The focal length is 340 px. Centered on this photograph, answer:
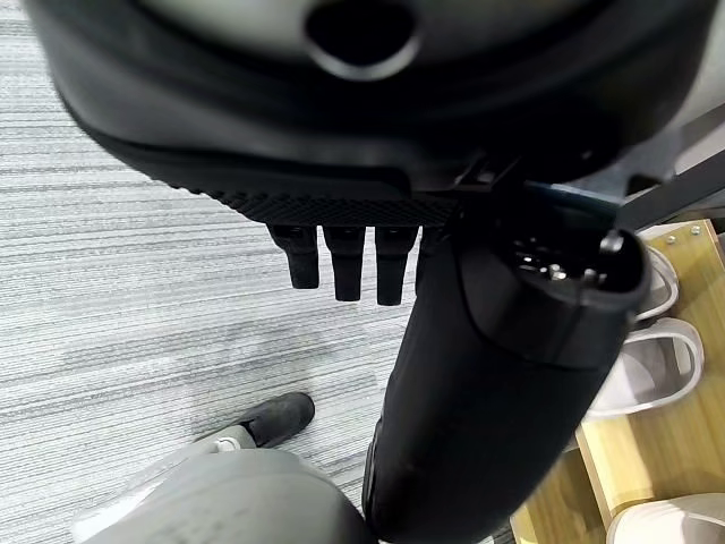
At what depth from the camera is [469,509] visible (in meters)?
0.068

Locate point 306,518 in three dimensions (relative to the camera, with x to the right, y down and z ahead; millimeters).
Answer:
(-18, 58, 86)

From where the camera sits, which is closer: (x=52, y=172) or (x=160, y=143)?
(x=160, y=143)

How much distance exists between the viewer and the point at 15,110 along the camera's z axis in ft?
1.687

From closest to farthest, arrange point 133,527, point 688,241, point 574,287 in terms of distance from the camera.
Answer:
point 574,287, point 133,527, point 688,241

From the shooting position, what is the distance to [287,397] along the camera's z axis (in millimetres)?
551

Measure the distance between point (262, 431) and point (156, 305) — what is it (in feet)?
0.823

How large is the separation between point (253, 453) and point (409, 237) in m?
0.087

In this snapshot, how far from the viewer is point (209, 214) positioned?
57.3 cm

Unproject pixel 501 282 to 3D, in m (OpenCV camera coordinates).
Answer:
(0.017, 0.000, 0.047)

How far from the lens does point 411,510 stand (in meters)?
0.073

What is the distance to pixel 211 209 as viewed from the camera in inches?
22.67

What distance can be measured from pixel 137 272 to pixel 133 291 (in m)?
0.030

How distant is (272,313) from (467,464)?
1.793 ft

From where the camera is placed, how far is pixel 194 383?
527 millimetres

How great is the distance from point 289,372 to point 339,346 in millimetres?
92

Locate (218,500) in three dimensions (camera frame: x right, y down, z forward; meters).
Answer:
(-0.041, 0.055, 0.087)

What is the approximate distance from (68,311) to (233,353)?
23.6 cm

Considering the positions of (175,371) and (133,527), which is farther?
(175,371)

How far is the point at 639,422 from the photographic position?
0.394 m

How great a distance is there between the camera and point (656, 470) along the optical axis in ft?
1.274

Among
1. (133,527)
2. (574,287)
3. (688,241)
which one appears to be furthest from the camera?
(688,241)

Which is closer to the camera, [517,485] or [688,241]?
[517,485]
